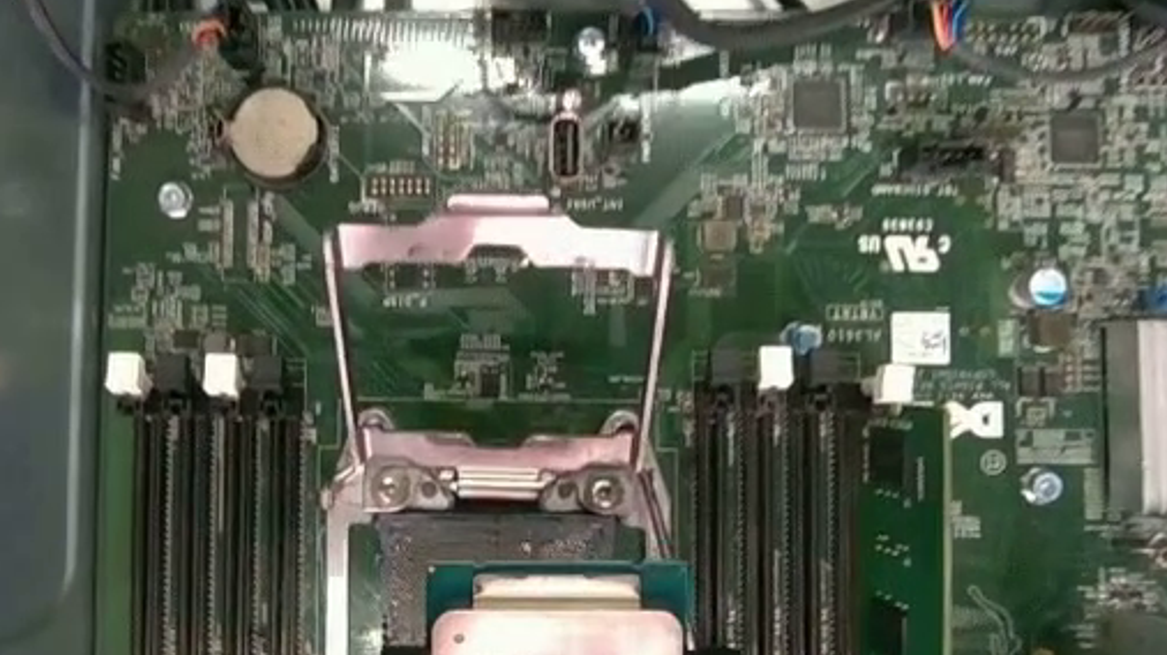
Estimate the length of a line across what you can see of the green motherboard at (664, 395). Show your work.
Real size ≈ 21.6 cm
Opposite edges: (111, 392), (1105, 398)
Size in pixels = √((1105 − 111)² + (398 − 392)²) = 994 px
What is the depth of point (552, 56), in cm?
20.9
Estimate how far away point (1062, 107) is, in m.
0.206
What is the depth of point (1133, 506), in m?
0.195
